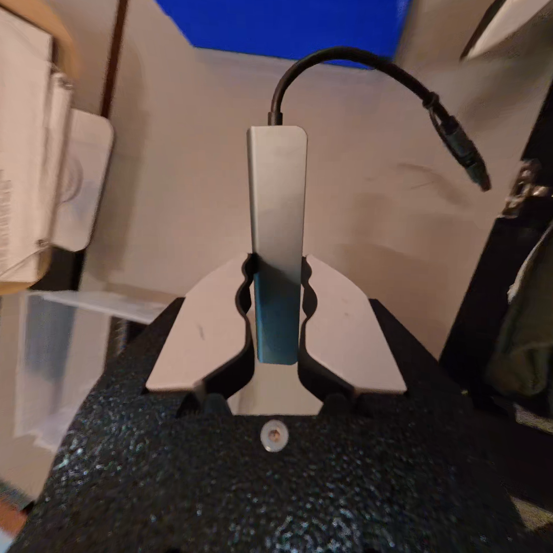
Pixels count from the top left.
Input: I'd like the distance from the camera to the surface at (421, 526).
Output: 3.8 centimeters
Input: Between the surface at (160, 169) and the surface at (421, 526), how far is it?
Output: 44.2 centimeters
Input: From the viewpoint of this shot, is the surface at (160, 169) under 70 centimeters away? Return a boolean.
Output: true
Input: Determine the distance from the surface at (355, 369) to the surface at (502, 232).
Output: 37.4 centimeters
Input: Say the depth of the surface at (502, 232).
Output: 30.5 centimeters
Input: Give the depth of the surface at (355, 369) relative to the camera.
Output: 6.7 centimeters
Input: From where this photo was taken, how far away is the surface at (511, 199)?
Output: 30.1 centimeters
